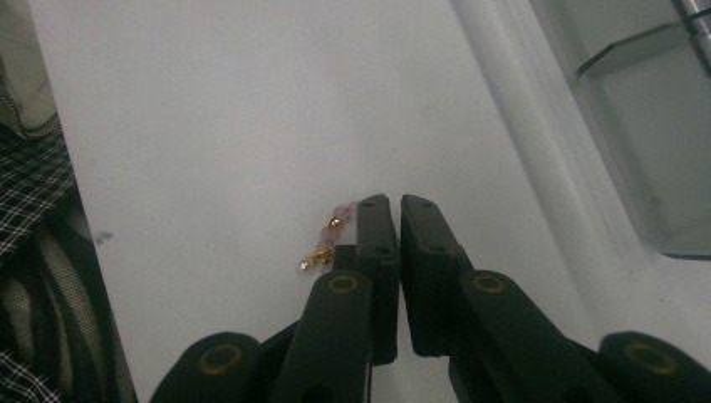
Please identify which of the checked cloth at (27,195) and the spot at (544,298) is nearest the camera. The spot at (544,298).
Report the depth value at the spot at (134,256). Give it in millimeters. 111 millimeters.
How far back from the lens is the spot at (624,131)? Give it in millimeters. 105 millimeters.
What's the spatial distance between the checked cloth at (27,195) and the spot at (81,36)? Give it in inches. 3.0 inches.
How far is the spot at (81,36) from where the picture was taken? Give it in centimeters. 11.9 centimeters.
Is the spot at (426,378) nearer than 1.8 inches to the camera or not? No.
